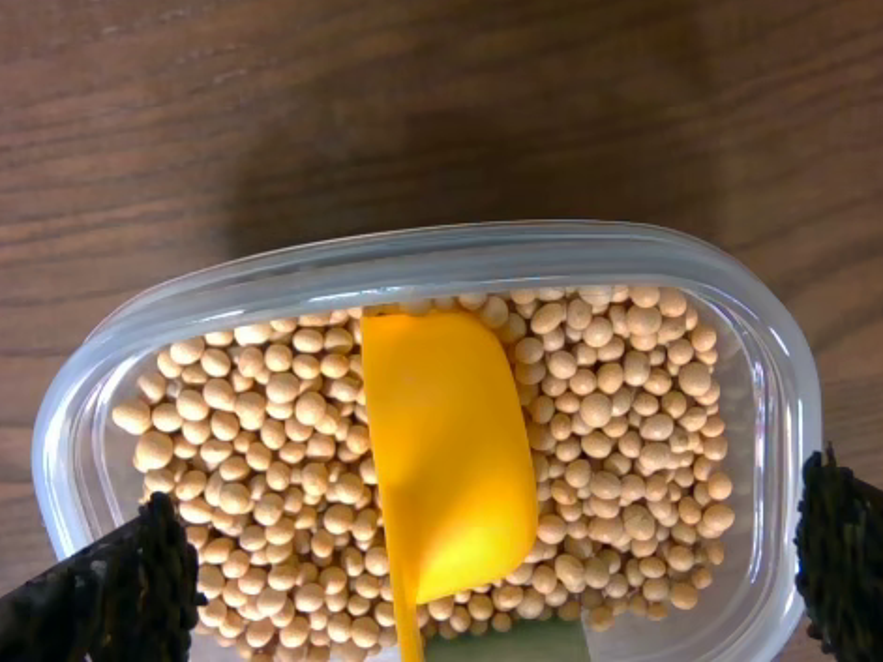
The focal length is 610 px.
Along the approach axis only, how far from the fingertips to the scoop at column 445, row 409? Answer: 1.5 inches
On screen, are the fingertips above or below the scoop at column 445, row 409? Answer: below
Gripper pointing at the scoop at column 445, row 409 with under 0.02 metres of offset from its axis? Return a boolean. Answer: true
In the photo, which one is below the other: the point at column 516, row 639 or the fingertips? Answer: the point at column 516, row 639
